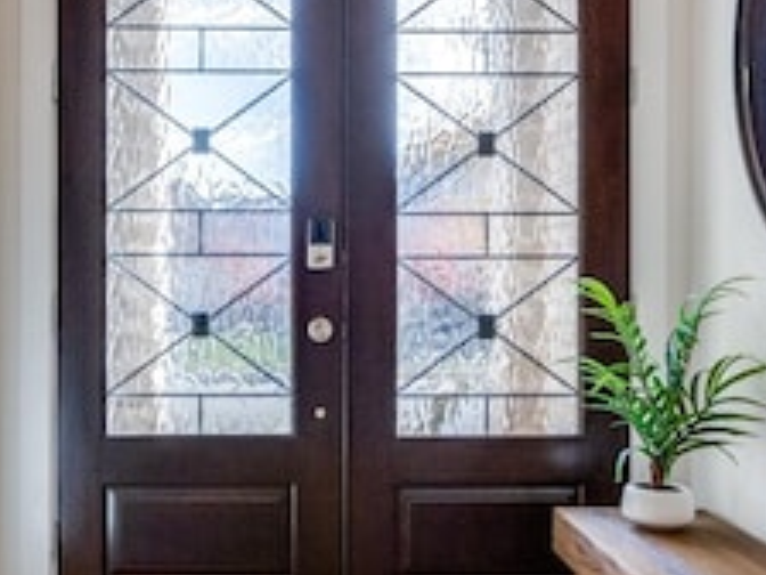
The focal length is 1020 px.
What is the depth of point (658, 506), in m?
2.270
